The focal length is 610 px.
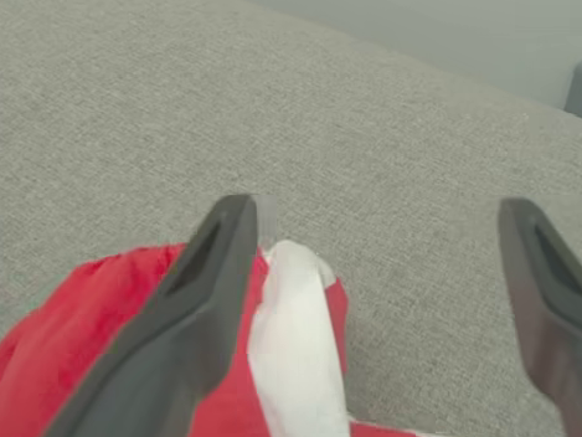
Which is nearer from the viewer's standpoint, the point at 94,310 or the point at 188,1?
the point at 94,310

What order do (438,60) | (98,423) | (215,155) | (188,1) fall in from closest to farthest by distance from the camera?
(98,423) < (215,155) < (188,1) < (438,60)

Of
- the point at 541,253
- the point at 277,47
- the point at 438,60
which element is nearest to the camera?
the point at 541,253

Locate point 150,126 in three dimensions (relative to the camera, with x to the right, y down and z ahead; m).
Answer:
(-0.076, -0.051, 0.345)

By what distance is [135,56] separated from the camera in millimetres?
397

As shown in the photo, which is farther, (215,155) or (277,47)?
(277,47)

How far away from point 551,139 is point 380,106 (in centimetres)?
9.9

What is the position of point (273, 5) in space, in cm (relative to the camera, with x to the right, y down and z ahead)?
(-2.3, -28.5, 80.9)

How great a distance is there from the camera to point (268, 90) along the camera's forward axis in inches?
14.37

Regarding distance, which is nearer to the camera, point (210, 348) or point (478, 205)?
point (210, 348)

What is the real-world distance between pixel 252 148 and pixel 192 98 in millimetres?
59

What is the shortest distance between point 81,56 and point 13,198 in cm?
12.5

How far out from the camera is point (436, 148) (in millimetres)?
321

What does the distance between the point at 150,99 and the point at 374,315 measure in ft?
0.632

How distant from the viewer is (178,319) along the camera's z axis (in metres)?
0.084

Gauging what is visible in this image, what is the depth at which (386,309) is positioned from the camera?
0.834 ft

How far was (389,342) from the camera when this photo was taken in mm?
244

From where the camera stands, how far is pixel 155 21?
431 millimetres

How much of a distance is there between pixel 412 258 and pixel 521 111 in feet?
0.483

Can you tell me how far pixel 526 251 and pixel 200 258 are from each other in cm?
5.0

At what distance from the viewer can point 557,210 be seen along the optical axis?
286 mm

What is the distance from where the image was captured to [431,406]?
0.226 m

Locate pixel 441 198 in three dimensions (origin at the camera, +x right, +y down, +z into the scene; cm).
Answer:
(7.3, -1.0, 29.3)
